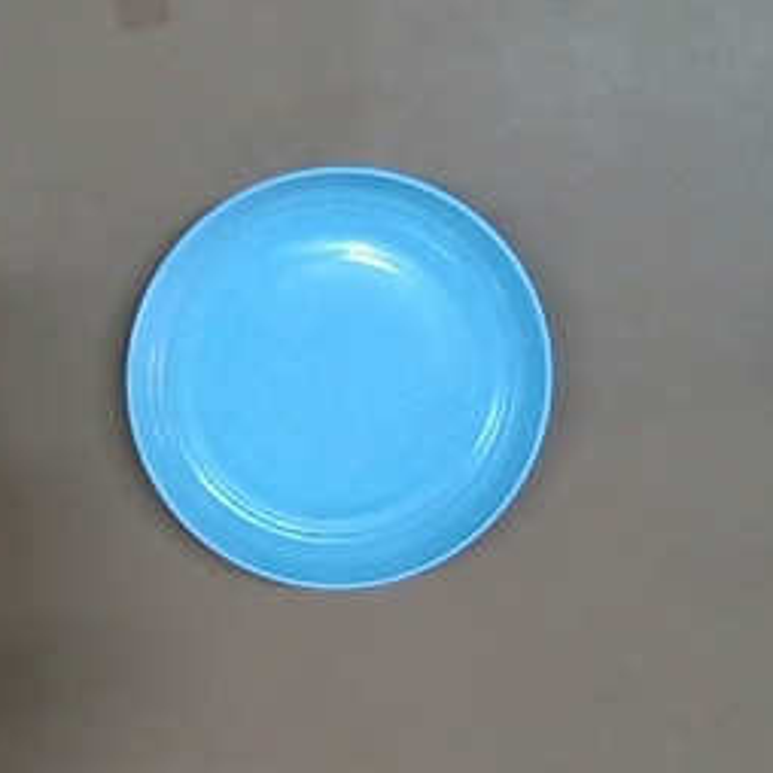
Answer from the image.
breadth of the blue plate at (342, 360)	20 centimetres.
